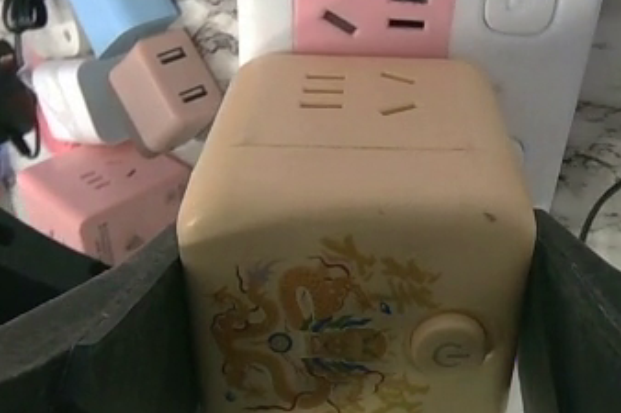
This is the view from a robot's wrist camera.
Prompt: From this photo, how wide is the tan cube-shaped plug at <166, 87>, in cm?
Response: Approx. 4 centimeters

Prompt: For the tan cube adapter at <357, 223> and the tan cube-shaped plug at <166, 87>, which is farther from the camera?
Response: The tan cube-shaped plug

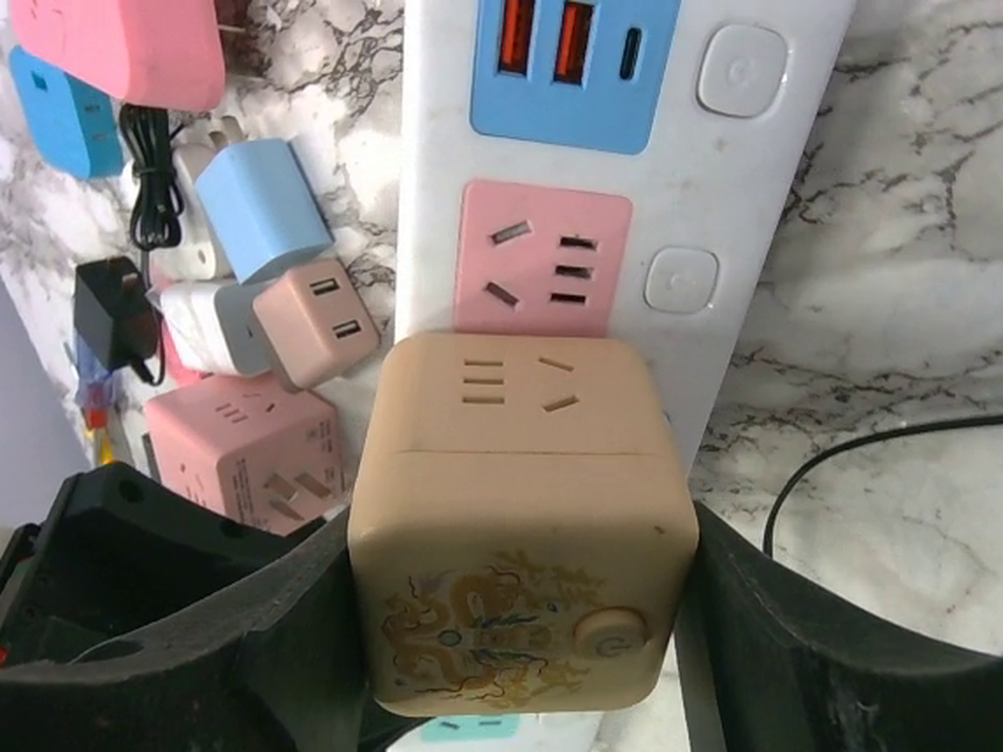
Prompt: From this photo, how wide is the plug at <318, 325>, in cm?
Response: Approx. 4 centimeters

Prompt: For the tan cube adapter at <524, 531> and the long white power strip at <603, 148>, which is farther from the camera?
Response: The long white power strip

